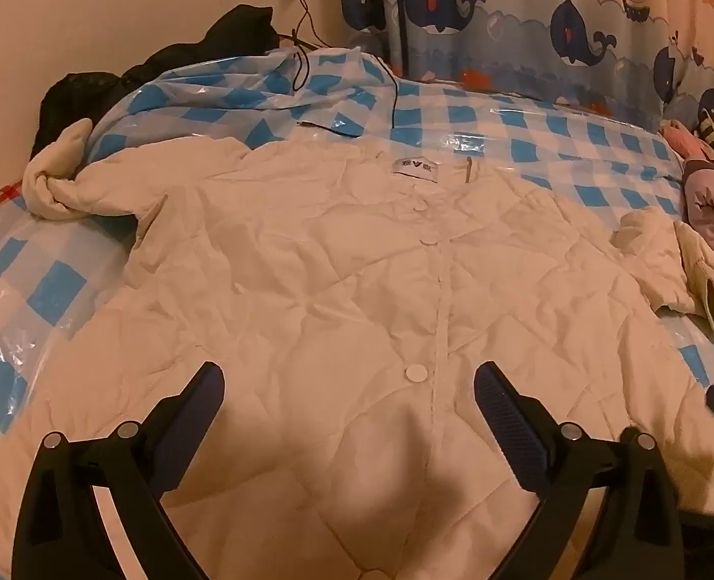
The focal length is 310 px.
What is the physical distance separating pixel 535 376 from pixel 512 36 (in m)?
0.911

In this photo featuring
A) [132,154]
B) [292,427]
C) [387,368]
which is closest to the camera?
[292,427]

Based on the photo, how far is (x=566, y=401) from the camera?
17.6cm

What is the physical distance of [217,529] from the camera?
11.7cm

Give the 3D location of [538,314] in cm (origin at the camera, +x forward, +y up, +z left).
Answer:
(22.6, -2.1, -14.9)

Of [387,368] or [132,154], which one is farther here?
[132,154]

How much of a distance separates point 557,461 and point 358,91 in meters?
0.596

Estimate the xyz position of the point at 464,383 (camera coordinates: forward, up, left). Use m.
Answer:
(0.193, -0.063, -0.072)

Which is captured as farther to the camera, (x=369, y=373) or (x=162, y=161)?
(x=162, y=161)

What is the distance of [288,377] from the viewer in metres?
0.191

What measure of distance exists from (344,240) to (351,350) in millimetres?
104

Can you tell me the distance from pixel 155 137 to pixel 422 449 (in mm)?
433

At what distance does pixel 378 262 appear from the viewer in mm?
253

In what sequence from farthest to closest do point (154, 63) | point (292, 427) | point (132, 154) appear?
point (154, 63) > point (132, 154) > point (292, 427)

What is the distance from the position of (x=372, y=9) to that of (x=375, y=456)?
3.258ft

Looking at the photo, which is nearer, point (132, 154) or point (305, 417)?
point (305, 417)

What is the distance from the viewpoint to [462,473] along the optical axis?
0.150 metres

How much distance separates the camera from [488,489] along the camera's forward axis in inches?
5.57

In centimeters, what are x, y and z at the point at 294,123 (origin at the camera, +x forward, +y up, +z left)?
(40.9, 24.5, 9.1)

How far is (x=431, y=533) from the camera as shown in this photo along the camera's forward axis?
12.5cm

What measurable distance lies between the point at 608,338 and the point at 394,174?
305 mm

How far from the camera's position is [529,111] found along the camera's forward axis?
0.482 m

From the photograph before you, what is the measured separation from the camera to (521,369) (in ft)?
0.646
